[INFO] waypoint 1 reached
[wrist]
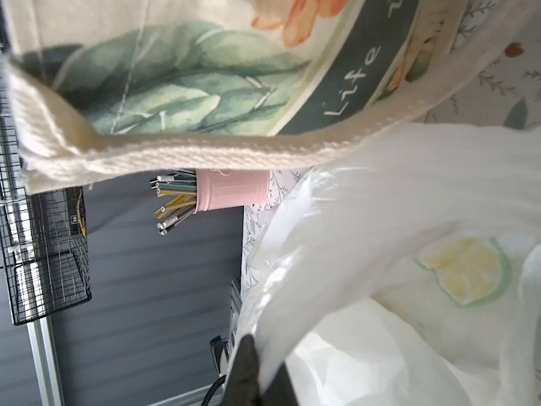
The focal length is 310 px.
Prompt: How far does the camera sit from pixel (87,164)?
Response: I'd say 8.6 centimetres.

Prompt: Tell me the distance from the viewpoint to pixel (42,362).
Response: Maybe 59.3 centimetres.

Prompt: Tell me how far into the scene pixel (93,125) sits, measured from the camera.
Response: Pixel (93,125) sits about 8.9 centimetres away.

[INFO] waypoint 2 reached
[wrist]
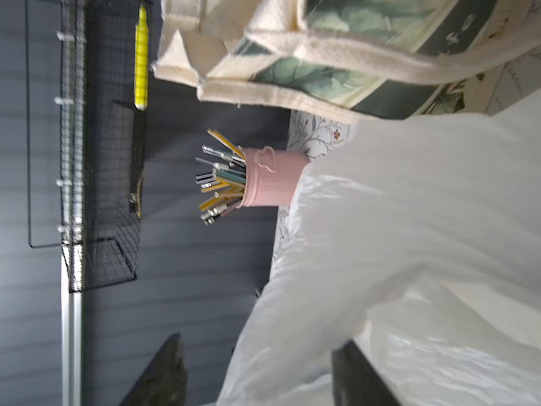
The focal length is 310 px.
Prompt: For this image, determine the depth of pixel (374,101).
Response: Its depth is about 21.3 centimetres.

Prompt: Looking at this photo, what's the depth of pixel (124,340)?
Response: Estimated at 65.6 centimetres.

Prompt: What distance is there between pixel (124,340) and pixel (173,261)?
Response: I get 18.1 centimetres.

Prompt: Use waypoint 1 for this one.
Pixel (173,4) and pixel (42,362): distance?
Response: They're about 72.9 centimetres apart.

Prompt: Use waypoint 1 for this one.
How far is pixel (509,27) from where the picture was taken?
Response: I'd say 10.7 centimetres.

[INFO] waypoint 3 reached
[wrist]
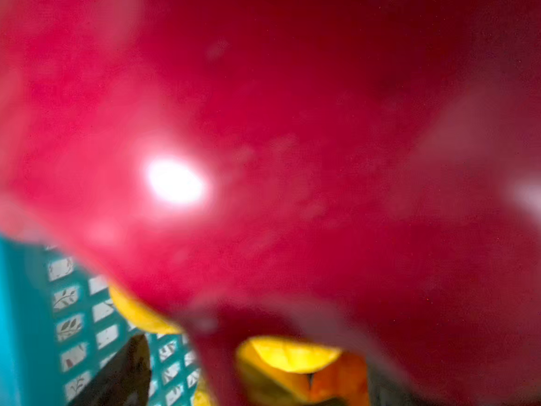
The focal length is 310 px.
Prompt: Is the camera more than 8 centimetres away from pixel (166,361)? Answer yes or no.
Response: yes

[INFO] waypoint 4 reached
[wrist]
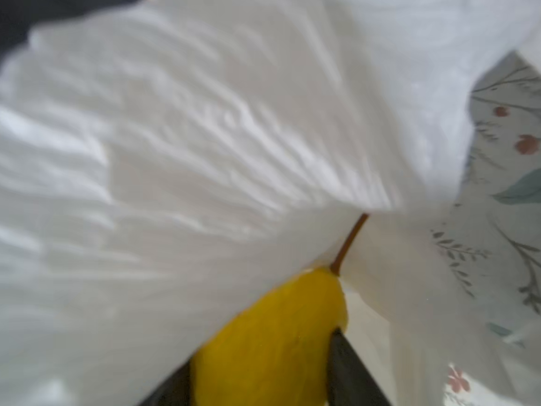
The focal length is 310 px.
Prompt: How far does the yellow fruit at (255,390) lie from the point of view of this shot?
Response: Depth: 8.2 centimetres.

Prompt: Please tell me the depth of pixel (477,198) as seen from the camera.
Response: Pixel (477,198) sits about 20.1 centimetres away.

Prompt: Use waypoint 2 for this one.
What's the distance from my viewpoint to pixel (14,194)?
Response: It's about 50.0 centimetres away.

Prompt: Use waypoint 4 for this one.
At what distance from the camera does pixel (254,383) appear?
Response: Depth: 8.3 centimetres.

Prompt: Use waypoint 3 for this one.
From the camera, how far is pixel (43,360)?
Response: Depth: 11.1 centimetres.

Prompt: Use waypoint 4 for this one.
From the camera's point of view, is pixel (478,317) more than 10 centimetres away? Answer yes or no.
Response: yes

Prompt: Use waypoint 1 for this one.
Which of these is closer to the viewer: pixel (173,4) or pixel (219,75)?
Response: Going with pixel (173,4).

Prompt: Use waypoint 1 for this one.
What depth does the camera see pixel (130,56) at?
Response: Roughly 7.9 centimetres from the viewpoint.

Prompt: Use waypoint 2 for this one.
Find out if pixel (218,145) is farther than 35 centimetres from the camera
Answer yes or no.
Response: yes

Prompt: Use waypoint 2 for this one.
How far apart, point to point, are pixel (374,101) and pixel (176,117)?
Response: Approximately 43.5 centimetres.

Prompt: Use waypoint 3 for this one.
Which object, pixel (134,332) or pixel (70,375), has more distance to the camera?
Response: Pixel (134,332) is deeper.

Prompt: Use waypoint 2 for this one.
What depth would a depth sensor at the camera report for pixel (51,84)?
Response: Pixel (51,84) sits about 47.1 centimetres away.

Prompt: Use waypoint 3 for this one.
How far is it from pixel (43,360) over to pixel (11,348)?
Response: About 1.1 centimetres apart.

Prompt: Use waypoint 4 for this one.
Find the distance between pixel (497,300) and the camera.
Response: About 19.1 centimetres.

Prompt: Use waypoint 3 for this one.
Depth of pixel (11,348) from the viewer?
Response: 10.4 centimetres, roughly.

